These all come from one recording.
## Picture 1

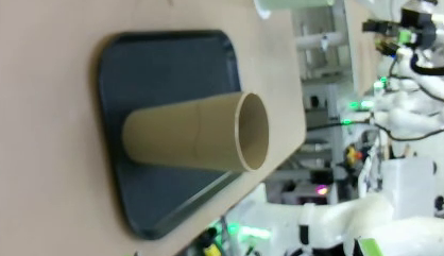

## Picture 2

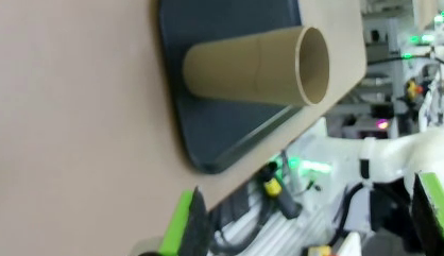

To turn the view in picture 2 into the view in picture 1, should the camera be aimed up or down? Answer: Up
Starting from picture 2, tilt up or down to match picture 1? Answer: Up
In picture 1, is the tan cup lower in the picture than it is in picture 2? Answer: Yes
